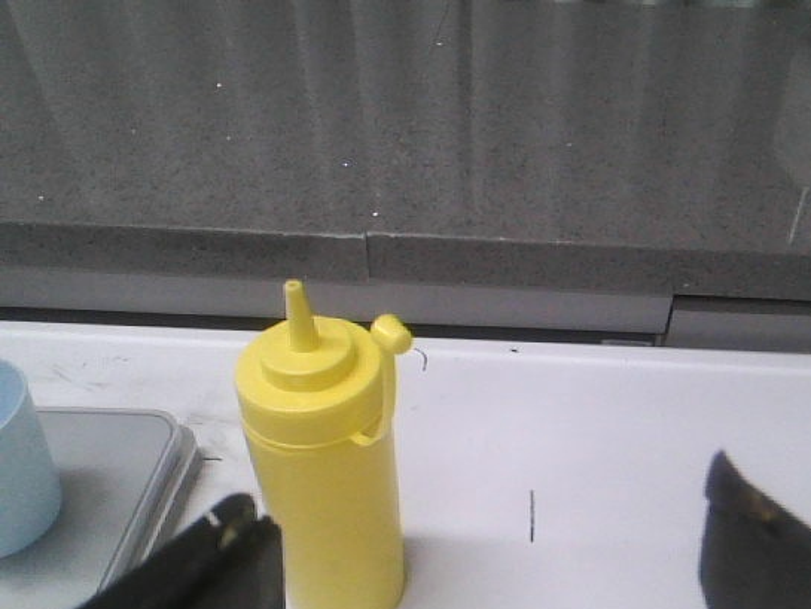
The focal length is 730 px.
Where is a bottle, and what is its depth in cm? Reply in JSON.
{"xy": [316, 378], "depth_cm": 28.1}
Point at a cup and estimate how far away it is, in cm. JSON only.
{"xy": [31, 495], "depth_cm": 35.9}
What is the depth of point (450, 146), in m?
0.623
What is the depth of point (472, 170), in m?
0.588
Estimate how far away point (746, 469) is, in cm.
47.1
